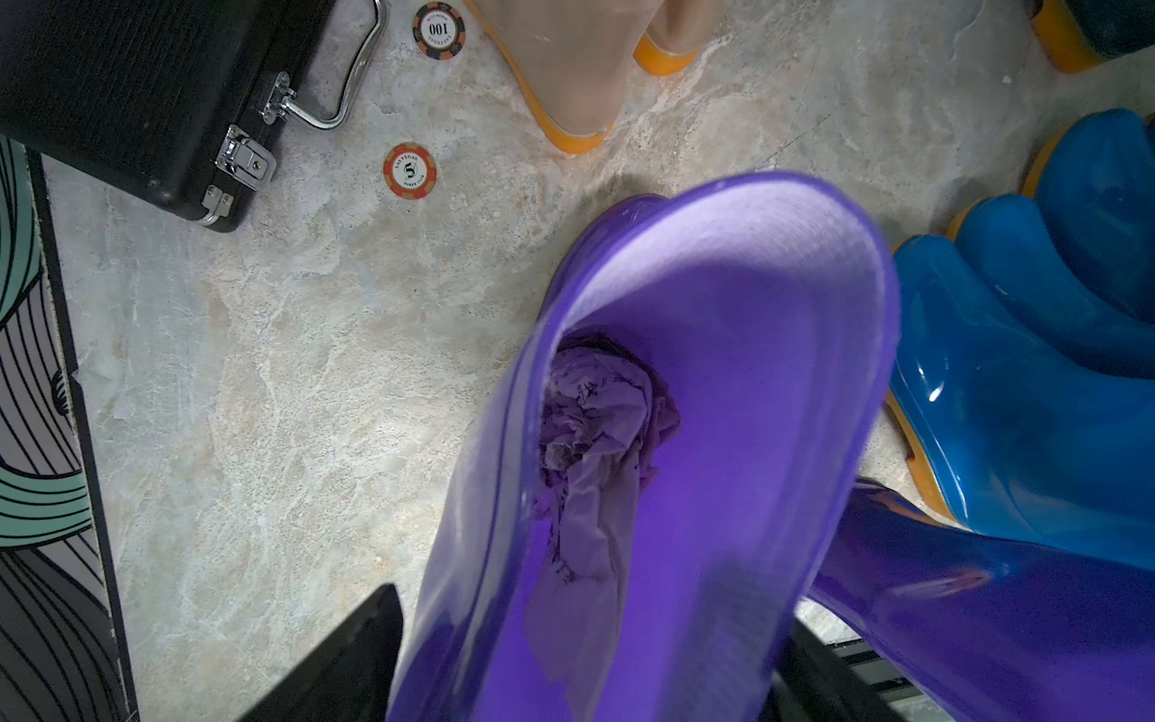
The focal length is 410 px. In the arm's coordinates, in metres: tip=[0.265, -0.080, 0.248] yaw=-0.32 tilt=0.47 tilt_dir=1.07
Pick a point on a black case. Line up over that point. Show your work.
Black case: at (125, 94)
Spot straight below the gripper: (545, 430)
Error right in the picture ≈ -0.256 m
Error up in the picture ≈ 0.209 m
Picture right, in the arm's axes = (cos(yaw), sin(yaw)) = (cos(-0.32), sin(-0.32)) = (0.949, -0.315)
Picture up, in the arm's axes = (-sin(yaw), cos(yaw)) = (0.315, 0.949)
Move = error right * picture right + error up * picture up = -0.256 * (0.949, -0.315) + 0.209 * (0.315, 0.949) = (-0.177, 0.279) m
New position = tip + move = (0.265, -0.080) + (-0.177, 0.279) = (0.088, 0.199) m
Length of the move = sqrt((-0.177)^2 + 0.279^2) = 0.330 m
Lined up already (within 0.02 m)? 0.330 >= 0.02, so no
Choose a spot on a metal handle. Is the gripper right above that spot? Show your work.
Metal handle: at (351, 82)
Spot straight below the gripper: (545, 430)
Error right in the picture ≈ -0.147 m
Error up in the picture ≈ 0.255 m
Picture right, in the arm's axes = (cos(yaw), sin(yaw)) = (cos(-0.32), sin(-0.32)) = (0.949, -0.315)
Picture up, in the arm's axes = (-sin(yaw), cos(yaw)) = (0.315, 0.949)
Move = error right * picture right + error up * picture up = -0.147 * (0.949, -0.315) + 0.255 * (0.315, 0.949) = (-0.059, 0.288) m
New position = tip + move = (0.265, -0.080) + (-0.059, 0.288) = (0.206, 0.208) m
Length of the move = sqrt((-0.059)^2 + 0.288^2) = 0.294 m
Lined up (within 0.02 m)? 0.294 >= 0.02, so no
